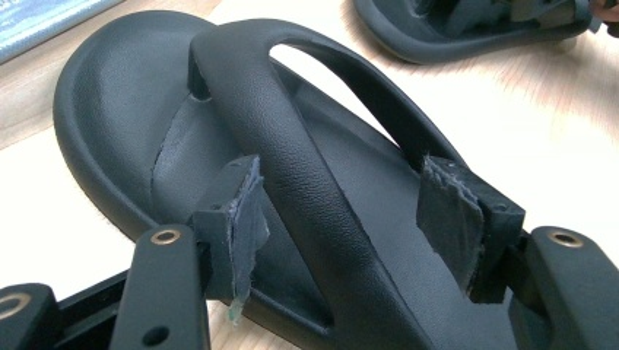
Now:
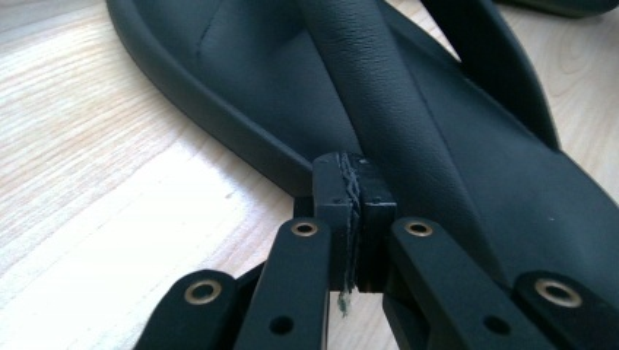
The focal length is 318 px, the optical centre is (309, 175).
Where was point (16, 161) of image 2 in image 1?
out of view
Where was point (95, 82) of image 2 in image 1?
[49, 216]
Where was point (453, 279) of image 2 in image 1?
on the gripper
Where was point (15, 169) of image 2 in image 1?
out of view
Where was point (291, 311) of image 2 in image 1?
on the gripper
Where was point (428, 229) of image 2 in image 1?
on the gripper
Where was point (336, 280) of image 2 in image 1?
on the gripper
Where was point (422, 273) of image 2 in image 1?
on the gripper
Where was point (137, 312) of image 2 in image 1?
out of view
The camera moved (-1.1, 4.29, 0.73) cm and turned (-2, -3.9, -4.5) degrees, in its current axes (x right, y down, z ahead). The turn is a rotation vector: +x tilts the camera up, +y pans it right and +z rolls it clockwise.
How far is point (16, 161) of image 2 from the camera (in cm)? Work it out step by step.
In image 1: out of view, so can't triangulate
Estimated depth ≈ 11.2 cm
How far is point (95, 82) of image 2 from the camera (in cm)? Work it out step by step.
In image 1: (49, 216)
Lens distortion: small
Without the rotation = (49, 216) rotated by (2, 3.9, 4.5) degrees = (82, 184)
Shift in y = 184 - 82 = 102 px
Pixels from centre = 184 - 175 = 9 px
Depth = (focal length × move down - pixels from centre × move ahead) / shift = (318 × 4.29 - 9 × 0.73) / 102 = (1364.22 - 6.57) / 102 = 1357.65 / 102 = 13.3 cm
